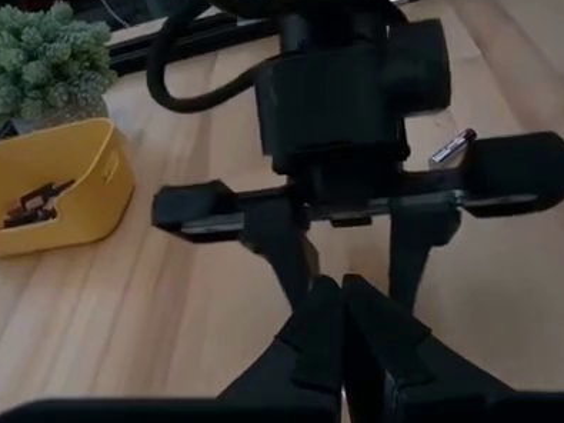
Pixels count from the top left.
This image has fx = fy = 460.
Q: What distance is point (207, 222) from the camera at?
A: 21 cm.
Q: Point (140, 19): how much farther than point (467, 85)?
A: 234 cm.
Q: camera to point (103, 385) distance pls
A: 28 cm.
Q: Depth order question: does point (383, 77) come after point (409, 326) going away from the camera? True or false?
A: True.
Q: In this picture, how far from the camera is point (106, 127)?
A: 40 cm.
Q: Tell me how far it is between point (383, 77) and point (103, 385).
A: 24 cm.
